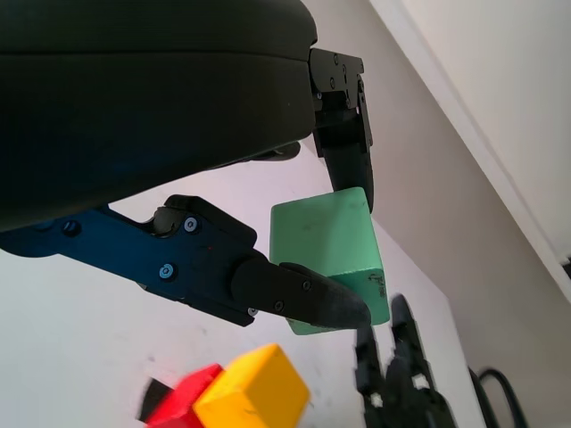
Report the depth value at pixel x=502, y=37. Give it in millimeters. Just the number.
519
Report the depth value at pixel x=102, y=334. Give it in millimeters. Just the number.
236
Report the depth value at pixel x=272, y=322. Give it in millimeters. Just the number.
357
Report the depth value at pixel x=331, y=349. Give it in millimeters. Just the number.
409
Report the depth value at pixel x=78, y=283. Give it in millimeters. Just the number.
243
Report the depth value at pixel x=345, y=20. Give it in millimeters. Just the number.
500
